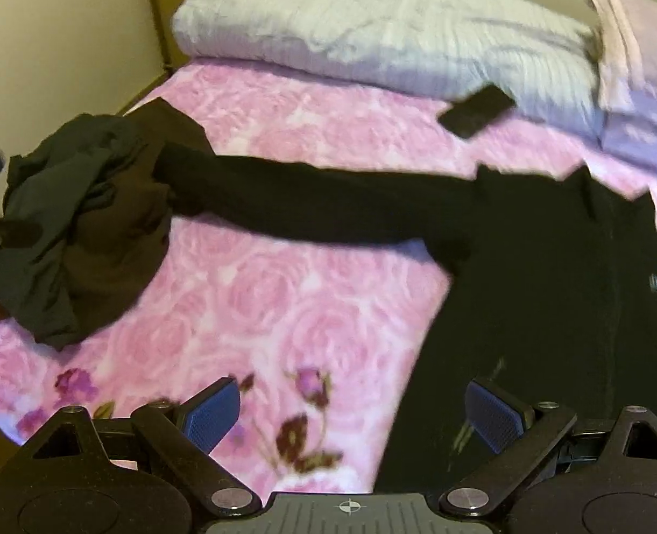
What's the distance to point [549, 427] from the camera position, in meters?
About 0.074 meters.
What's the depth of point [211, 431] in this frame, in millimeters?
Around 100 millimeters.
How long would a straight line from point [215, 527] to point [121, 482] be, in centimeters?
About 2.0 centimeters.
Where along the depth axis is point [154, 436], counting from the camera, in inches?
3.0 inches from the camera.
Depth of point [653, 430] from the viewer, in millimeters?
Its depth is about 61 millimeters.
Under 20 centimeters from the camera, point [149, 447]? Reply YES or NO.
YES
